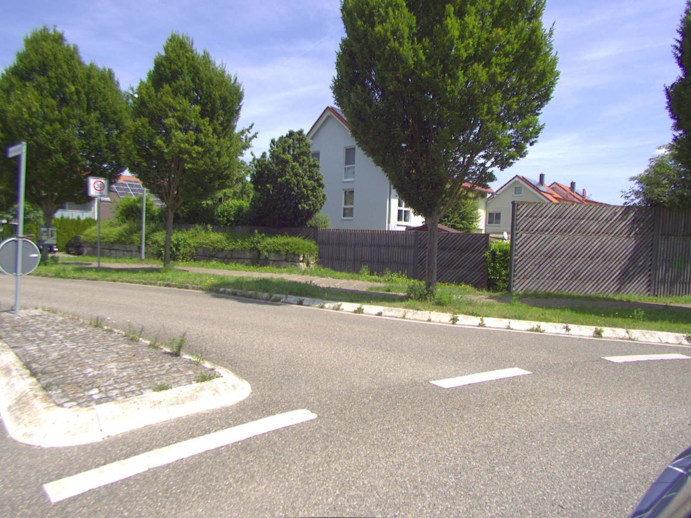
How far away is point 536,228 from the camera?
45.1 feet

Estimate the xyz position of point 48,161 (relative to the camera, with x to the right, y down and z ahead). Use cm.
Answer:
(-1180, -371, 1671)

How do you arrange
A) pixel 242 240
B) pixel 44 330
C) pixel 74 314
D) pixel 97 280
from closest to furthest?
pixel 44 330, pixel 74 314, pixel 97 280, pixel 242 240

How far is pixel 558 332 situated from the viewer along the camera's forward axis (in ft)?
25.9

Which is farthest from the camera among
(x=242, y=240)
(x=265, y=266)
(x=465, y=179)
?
(x=242, y=240)

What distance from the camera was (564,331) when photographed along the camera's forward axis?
7951mm

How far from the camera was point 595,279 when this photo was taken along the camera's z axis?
557 inches

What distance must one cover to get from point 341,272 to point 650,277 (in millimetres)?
10807

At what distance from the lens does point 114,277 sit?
1404cm

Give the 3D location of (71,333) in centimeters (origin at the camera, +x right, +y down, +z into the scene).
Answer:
(-358, 93, 554)

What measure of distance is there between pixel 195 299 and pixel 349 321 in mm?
4339

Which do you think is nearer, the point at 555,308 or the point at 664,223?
the point at 555,308

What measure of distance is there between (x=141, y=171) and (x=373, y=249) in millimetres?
9901

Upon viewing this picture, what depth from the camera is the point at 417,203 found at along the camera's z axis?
33.5ft

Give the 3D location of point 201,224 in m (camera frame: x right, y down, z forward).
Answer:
(-8.03, -1.87, 23.69)

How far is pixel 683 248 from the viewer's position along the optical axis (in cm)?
1444

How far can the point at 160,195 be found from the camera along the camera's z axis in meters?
15.5

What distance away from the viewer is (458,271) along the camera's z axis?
17.7 m

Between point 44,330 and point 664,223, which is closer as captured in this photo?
point 44,330

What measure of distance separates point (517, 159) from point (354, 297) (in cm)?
470

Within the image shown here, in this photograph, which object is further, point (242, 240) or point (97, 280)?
point (242, 240)

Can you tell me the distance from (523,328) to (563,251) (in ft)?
22.9

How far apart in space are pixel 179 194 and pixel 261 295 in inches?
269
